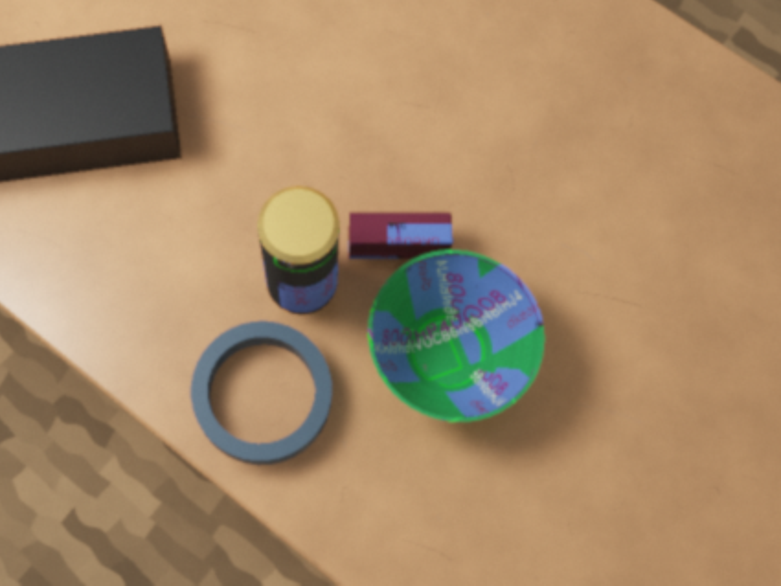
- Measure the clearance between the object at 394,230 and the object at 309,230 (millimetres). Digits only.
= 13
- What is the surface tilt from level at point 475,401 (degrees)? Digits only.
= 57
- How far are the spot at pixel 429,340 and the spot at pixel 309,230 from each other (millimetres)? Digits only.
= 162
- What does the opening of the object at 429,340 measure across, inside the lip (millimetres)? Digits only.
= 116
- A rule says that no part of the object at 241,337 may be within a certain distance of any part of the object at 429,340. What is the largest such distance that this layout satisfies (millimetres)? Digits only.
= 39
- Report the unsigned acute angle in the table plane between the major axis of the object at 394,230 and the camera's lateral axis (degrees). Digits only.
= 1
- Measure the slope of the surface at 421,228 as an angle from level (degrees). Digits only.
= 0
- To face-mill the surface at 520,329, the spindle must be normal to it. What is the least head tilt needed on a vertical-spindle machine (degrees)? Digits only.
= 60
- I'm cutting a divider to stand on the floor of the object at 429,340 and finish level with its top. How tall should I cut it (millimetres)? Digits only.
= 54
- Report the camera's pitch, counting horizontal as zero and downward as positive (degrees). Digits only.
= 74
